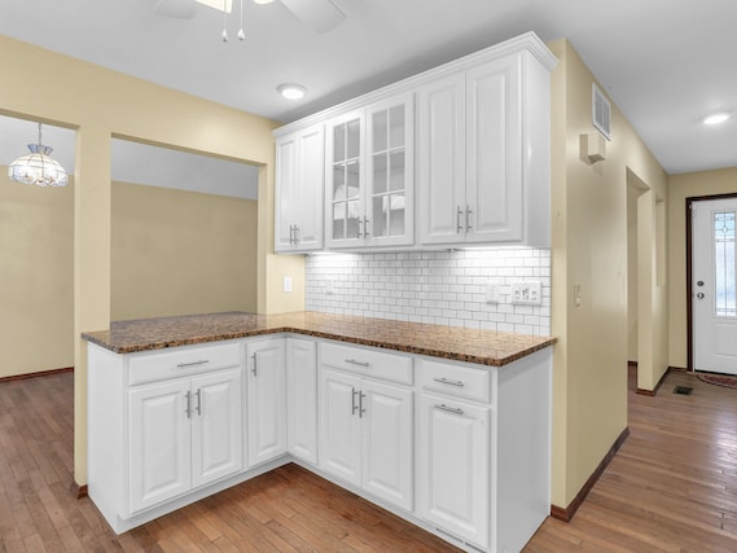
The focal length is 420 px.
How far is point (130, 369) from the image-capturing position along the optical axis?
2.10 m

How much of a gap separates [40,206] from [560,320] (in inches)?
224

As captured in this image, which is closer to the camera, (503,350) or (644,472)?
(503,350)

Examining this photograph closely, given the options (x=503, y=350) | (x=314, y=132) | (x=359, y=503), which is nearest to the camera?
(x=503, y=350)

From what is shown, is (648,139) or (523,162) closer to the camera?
(523,162)

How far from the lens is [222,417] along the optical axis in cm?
242

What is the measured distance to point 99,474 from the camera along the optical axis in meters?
2.33

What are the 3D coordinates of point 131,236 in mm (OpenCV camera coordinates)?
(-3025, -513, 5465)

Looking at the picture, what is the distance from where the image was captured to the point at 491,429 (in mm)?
1749

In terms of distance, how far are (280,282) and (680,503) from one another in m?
3.03

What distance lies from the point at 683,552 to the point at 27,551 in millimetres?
3049

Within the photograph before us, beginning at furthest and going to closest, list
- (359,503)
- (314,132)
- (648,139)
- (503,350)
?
(648,139) > (314,132) > (359,503) > (503,350)

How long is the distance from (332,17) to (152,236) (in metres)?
4.78

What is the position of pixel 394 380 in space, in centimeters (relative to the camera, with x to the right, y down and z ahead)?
(13, 52, 211)

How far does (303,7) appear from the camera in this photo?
1666 millimetres

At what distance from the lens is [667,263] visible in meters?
5.11

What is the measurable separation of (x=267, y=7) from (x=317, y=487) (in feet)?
8.52

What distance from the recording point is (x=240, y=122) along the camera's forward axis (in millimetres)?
3231

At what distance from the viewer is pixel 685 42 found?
7.04 feet

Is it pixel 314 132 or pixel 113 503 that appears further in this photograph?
pixel 314 132

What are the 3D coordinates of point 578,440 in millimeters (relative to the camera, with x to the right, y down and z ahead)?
(1169, 915, 2275)

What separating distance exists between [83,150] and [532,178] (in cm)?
253

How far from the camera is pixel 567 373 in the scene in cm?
215
